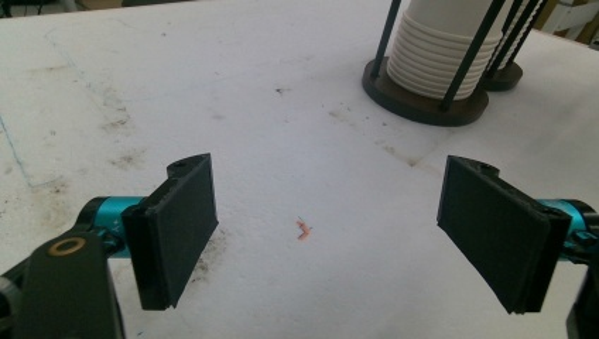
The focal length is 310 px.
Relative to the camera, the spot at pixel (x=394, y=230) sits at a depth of 16 cm.
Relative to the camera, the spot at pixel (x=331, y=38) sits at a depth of 36 cm.
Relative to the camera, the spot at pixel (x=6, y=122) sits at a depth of 19 cm.
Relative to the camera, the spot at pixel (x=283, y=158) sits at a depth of 19 cm.
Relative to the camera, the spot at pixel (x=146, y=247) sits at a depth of 7 cm.
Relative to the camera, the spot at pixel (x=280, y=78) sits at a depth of 27 cm.
